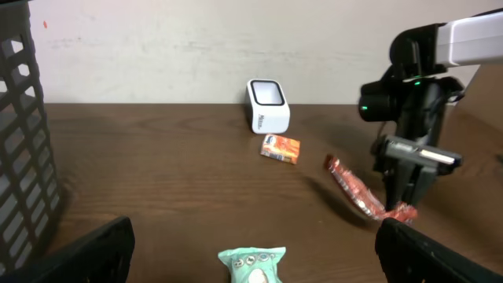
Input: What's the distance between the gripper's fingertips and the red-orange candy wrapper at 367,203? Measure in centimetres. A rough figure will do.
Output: 32 cm.
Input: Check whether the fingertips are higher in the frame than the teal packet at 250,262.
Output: Yes.
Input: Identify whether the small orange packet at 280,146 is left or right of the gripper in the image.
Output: Right.
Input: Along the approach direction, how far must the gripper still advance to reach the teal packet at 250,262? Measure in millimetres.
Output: 137 mm.
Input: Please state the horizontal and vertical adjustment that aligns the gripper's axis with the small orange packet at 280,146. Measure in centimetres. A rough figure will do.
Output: Right: 5 cm, down: 16 cm.
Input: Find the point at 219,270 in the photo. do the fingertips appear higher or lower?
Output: Higher.
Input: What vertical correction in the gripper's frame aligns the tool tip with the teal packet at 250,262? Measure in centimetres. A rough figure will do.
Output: Down: 19 cm.
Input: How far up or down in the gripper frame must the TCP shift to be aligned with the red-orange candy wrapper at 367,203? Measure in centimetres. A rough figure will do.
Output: Down: 17 cm.
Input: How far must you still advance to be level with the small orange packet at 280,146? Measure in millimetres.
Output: 391 mm.
